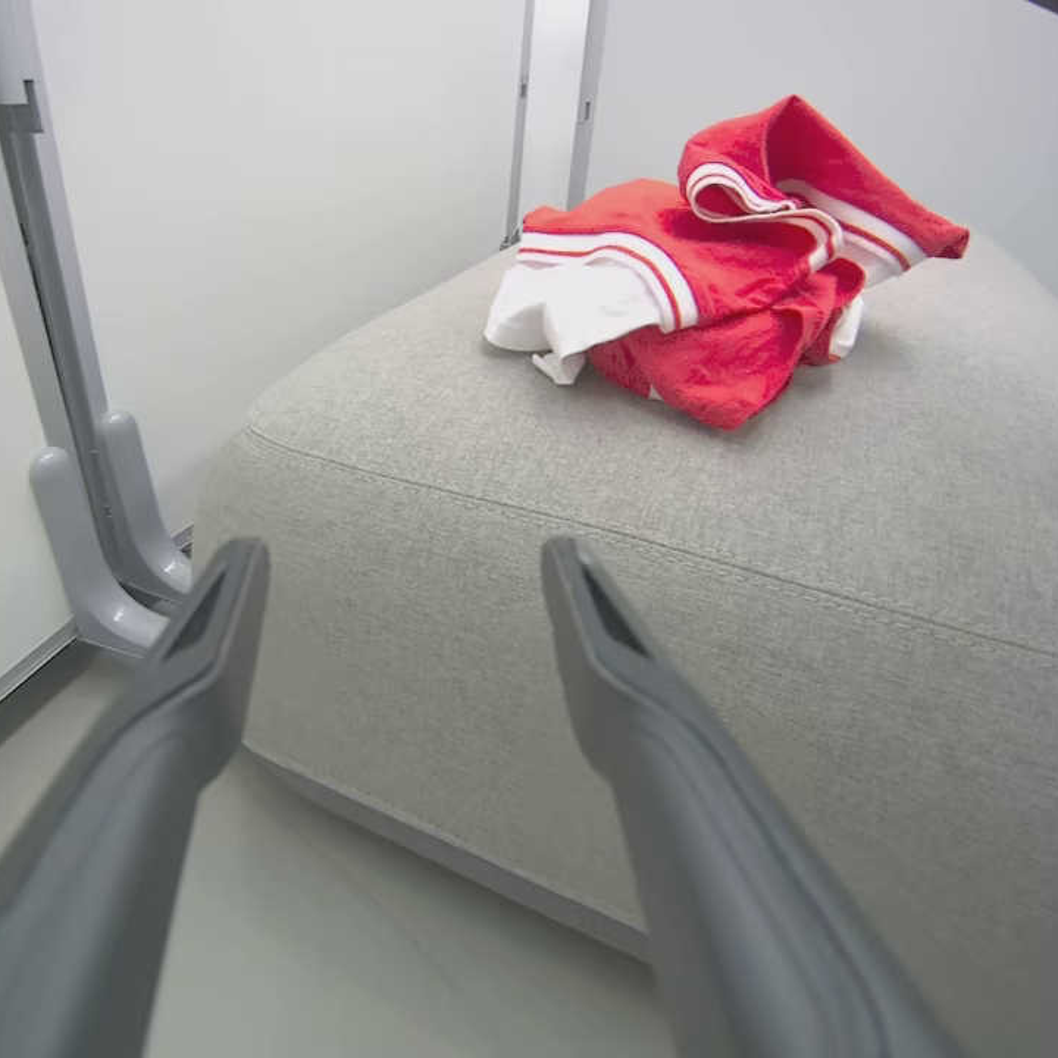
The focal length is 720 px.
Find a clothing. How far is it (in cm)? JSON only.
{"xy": [723, 278], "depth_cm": 34.4}
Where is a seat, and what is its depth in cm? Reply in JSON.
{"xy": [886, 587], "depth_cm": 28.2}
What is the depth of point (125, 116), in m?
0.584
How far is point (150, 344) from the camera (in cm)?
67.2
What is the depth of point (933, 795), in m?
0.271
